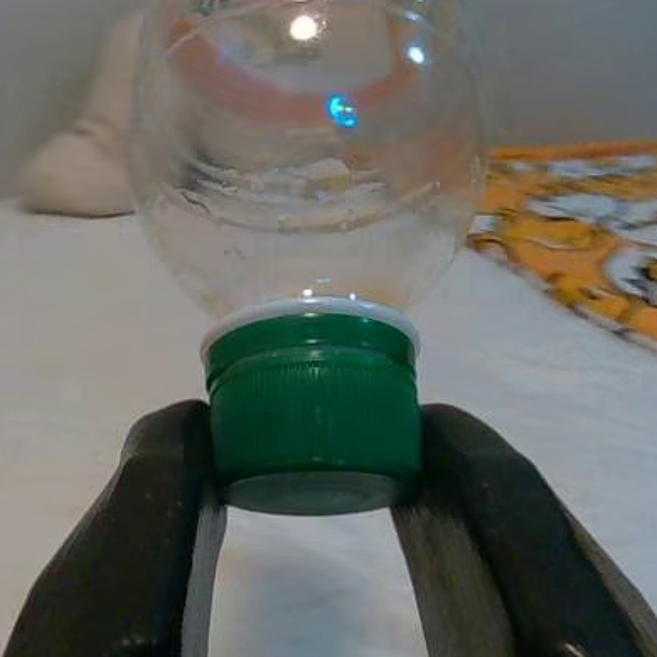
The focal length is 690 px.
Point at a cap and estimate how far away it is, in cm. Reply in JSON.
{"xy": [315, 411], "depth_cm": 8.0}
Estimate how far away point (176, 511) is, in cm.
7.1
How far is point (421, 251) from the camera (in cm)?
11.3
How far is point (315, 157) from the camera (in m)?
0.10
